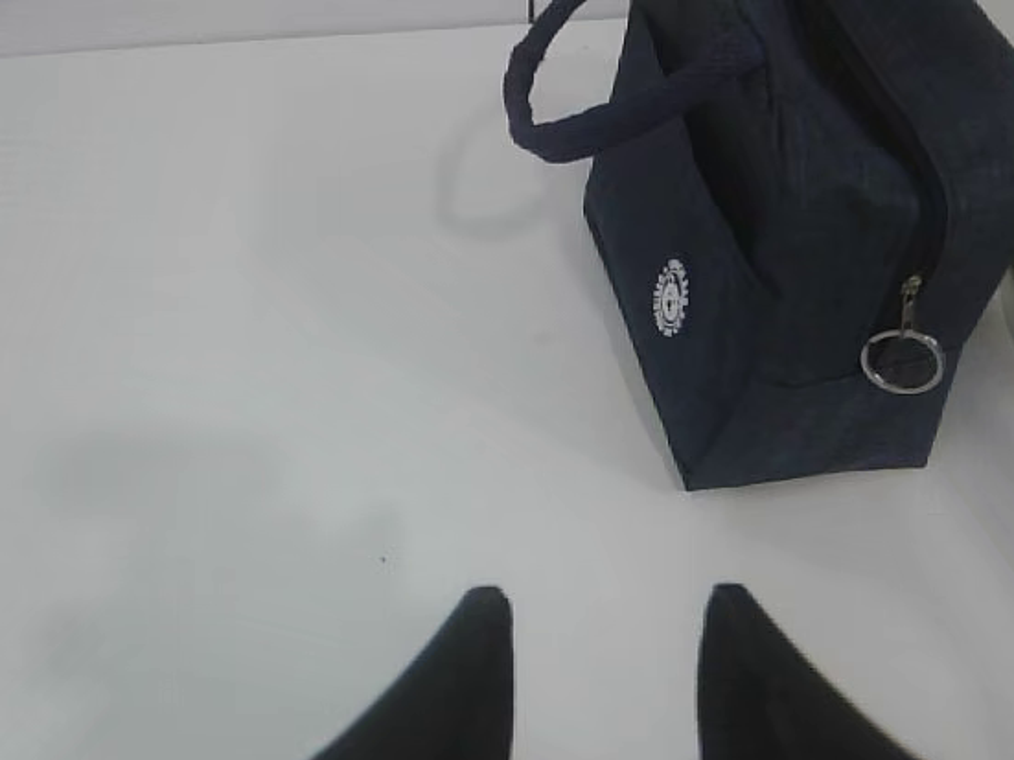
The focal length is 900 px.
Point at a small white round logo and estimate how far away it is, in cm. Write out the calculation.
Pixel: (670, 299)
Endpoints: (670, 260), (670, 335)
Span in the image = 335 − 260 = 75 px
True span ≈ 3.3 cm
Depth = focal length × true span ÷ span in the image = 900 × 3.3 ÷ 75 = 39.6 cm
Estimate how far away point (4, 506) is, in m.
0.377
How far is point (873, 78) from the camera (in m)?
0.325
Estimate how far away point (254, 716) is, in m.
0.331
